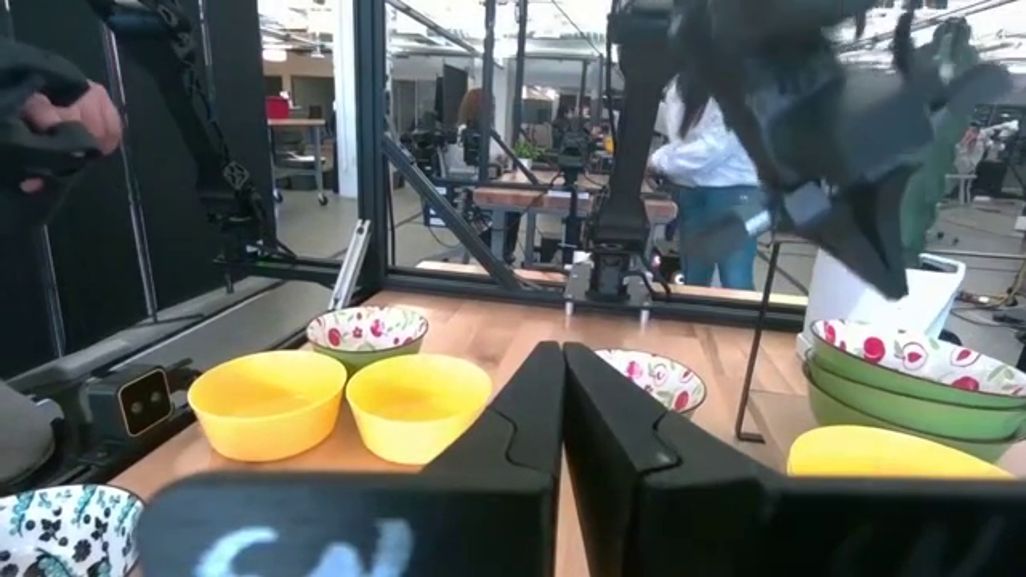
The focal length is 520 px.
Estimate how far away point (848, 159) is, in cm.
26.6
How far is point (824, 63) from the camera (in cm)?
26.5
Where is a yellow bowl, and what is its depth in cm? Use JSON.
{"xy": [265, 399], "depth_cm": 46.4}
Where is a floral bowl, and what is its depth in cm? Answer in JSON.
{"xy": [361, 335], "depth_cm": 57.5}
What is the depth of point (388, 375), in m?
0.48
